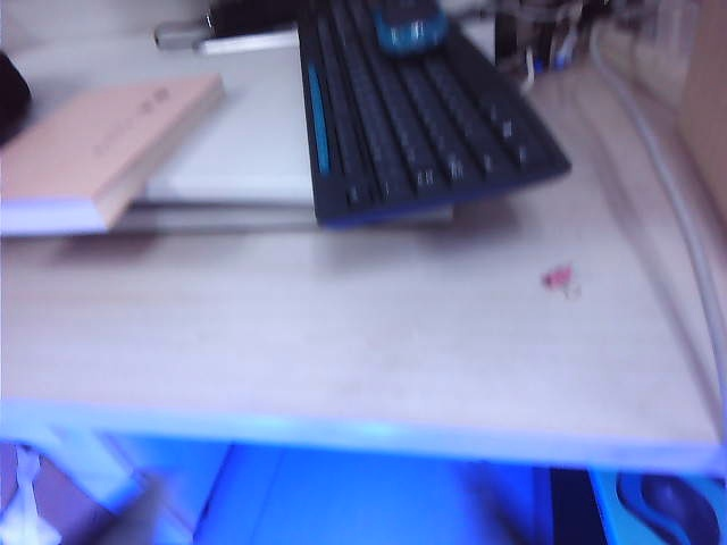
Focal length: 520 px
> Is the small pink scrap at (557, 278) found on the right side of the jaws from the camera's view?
yes
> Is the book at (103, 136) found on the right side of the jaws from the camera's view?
no
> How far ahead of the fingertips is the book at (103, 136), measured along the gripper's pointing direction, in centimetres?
Looks like 35.0 centimetres.
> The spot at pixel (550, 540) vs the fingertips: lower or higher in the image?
In the image, the spot at pixel (550, 540) appears lower than the fingertips.
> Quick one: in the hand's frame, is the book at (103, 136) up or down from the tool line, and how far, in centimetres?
The up/down move of the end effector in its own frame that lines it up with the book at (103, 136) is 4.6 centimetres down.
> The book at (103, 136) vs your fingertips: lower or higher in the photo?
The book at (103, 136) is higher in the photo.
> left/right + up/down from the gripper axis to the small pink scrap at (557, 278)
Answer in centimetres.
Move the gripper 12.0 centimetres right and 8.9 centimetres down.
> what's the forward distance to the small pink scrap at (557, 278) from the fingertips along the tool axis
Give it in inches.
Around 8.2 inches forward.
